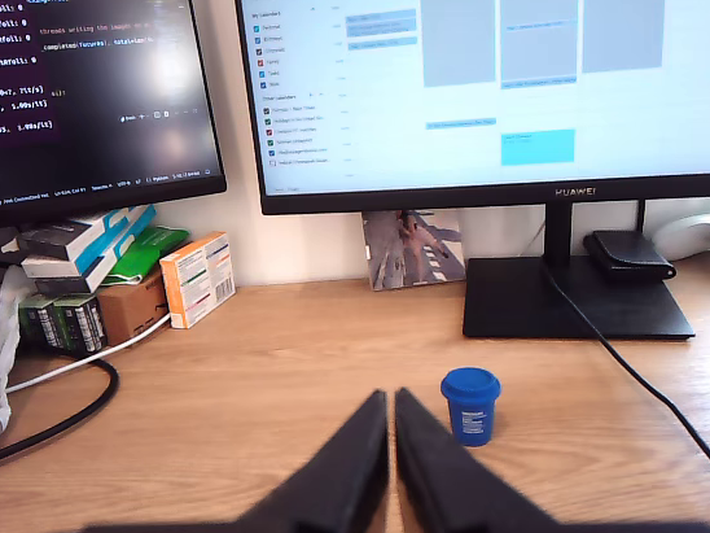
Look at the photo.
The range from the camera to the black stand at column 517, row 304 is 529 millimetres.
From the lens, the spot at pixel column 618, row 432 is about 363 millimetres away.
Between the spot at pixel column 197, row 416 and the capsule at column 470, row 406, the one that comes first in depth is the capsule at column 470, row 406.
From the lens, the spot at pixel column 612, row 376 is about 419 millimetres away.
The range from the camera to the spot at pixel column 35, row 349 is 576 millimetres.
